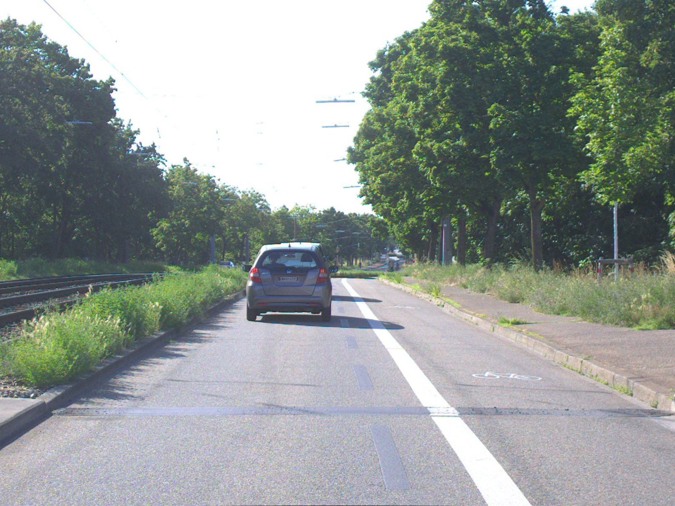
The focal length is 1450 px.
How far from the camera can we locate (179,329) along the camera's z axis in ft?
73.1

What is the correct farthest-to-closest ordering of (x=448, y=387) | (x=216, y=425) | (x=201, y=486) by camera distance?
(x=448, y=387) → (x=216, y=425) → (x=201, y=486)

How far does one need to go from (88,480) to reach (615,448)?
415 cm

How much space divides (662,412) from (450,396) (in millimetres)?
2078

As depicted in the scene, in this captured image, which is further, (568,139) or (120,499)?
(568,139)

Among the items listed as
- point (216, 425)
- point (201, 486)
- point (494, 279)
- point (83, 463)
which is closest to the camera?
point (201, 486)

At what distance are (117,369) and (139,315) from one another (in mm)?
3671

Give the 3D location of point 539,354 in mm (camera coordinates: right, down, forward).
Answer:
(2933, 1460, 21001)

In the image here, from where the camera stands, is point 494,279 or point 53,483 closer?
point 53,483

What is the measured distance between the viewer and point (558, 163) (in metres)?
42.2

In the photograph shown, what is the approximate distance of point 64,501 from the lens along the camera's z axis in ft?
27.0

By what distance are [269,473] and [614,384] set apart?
25.7 ft

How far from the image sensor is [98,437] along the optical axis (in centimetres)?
1100

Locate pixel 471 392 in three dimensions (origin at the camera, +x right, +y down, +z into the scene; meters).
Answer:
(1.37, 1.42, 14.83)

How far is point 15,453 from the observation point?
10.1 m

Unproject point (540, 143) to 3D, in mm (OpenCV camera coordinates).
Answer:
(5579, -2979, 39775)

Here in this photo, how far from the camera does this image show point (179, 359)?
18.3 metres

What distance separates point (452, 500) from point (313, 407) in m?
4.74

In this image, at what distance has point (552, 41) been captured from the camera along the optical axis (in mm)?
41169

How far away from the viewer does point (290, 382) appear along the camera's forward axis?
15434 mm

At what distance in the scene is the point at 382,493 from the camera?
8.78 metres

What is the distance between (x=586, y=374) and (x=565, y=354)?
236 cm

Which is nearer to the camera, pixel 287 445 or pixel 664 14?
pixel 287 445
